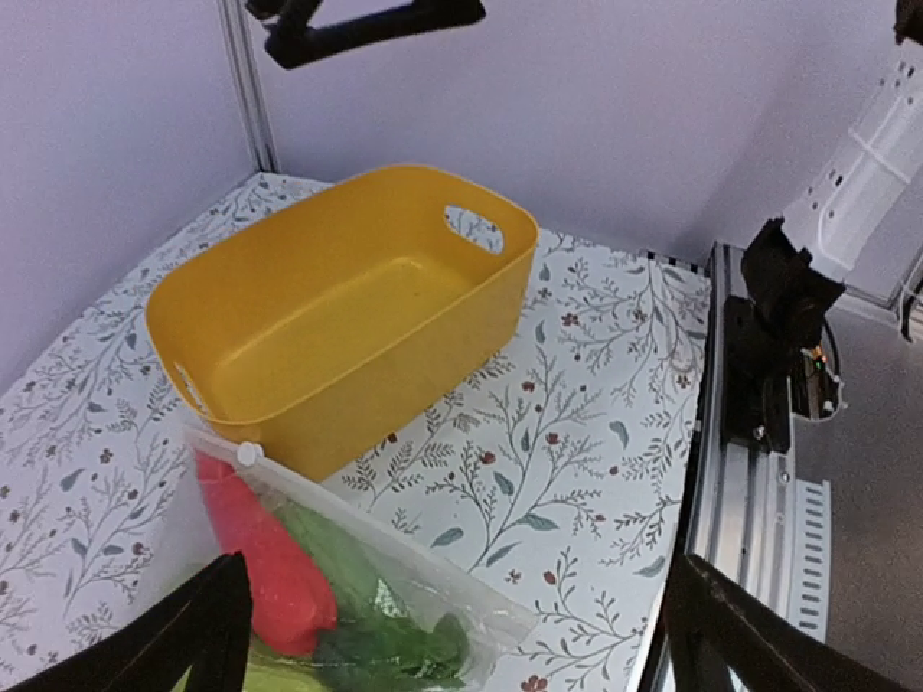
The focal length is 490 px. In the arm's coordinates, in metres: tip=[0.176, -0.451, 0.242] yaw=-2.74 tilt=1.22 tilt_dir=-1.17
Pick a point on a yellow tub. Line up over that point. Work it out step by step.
Yellow tub: pixel (309, 335)
Spot straight below the gripper: (458, 680)
Offset right in the image ≈ -0.148 m
Offset up in the image ≈ 0.305 m
Image right, in the arm's axes = (cos(yaw), sin(yaw)) = (cos(-2.74), sin(-2.74)) = (-0.920, -0.391)
Image up, in the arm's axes = (-sin(yaw), cos(yaw)) = (0.391, -0.920)
Move = offset right × image right + offset up × image up = -0.148 × (-0.920, -0.391) + 0.305 × (0.391, -0.920) = (0.255, -0.223) m
New position = tip + move = (0.176, -0.451) + (0.255, -0.223) = (0.431, -0.674) m
Distance to move = √(0.255² + (-0.223)²) = 0.339 m
Lined up before moving (within 0.02 m)? 0.339 ≥ 0.02, so no
